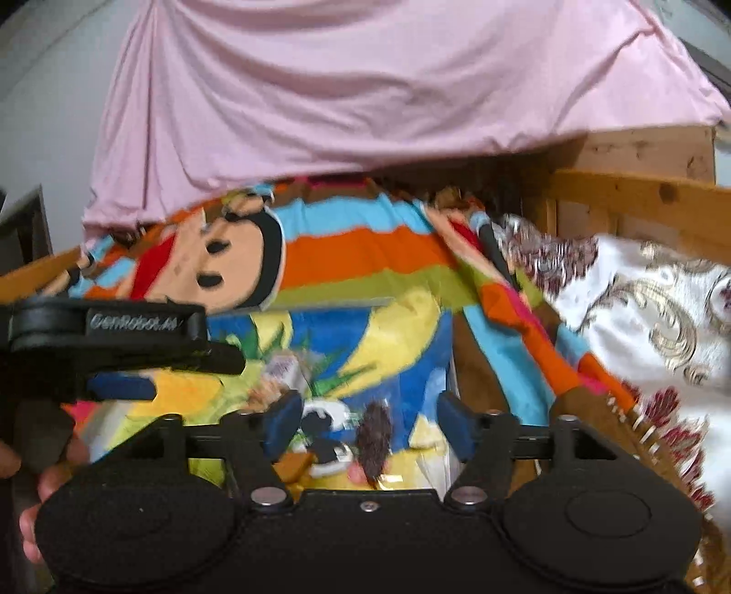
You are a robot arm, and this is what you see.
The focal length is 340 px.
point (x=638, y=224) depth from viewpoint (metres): 0.31
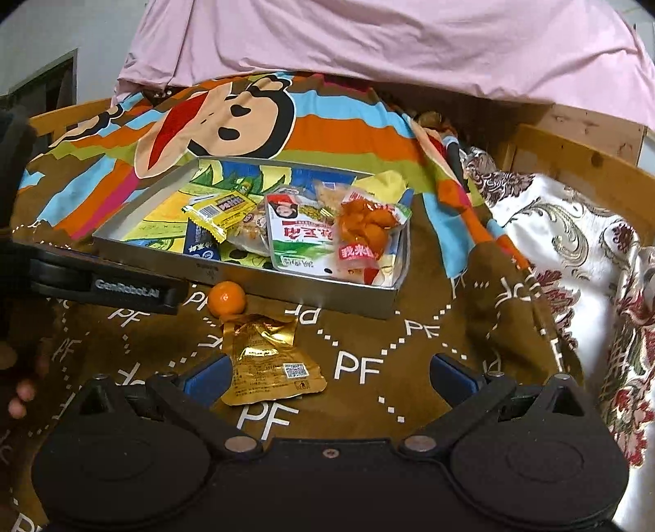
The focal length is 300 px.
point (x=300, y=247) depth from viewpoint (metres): 0.28
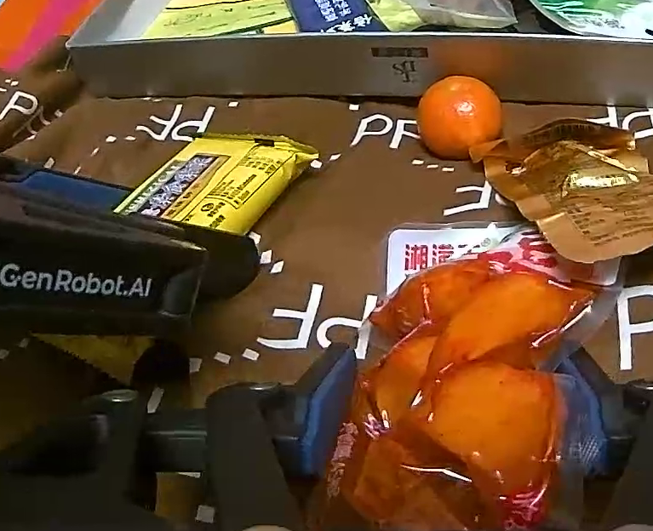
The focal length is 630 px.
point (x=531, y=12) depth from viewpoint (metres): 0.25
